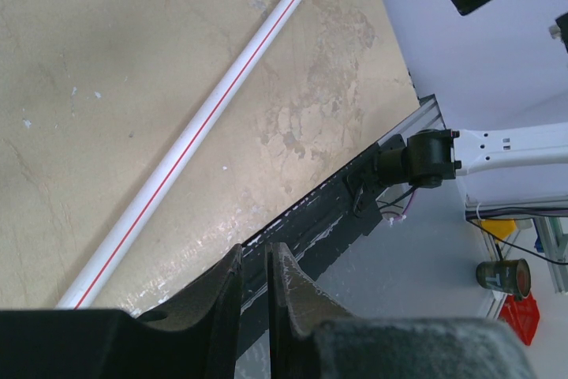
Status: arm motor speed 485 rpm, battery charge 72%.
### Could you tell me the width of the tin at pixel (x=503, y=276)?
0.07 meters wide.

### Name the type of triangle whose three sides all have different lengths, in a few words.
A scalene triangle

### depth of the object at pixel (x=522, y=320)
The object at pixel (x=522, y=320) sits about 2.56 meters away.

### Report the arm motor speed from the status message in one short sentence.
The arm motor speed is 485 rpm.

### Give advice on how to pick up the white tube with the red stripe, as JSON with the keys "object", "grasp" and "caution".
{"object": "white tube with a red stripe", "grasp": "close the fingers across its narrow width, near the middle of its length", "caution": "keep it balanced and don't let its ends swing into anything nearby"}

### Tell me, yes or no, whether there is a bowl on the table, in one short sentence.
No, there isn't a bowl on the table.

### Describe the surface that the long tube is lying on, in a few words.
A worn, scuffed beige tabletop

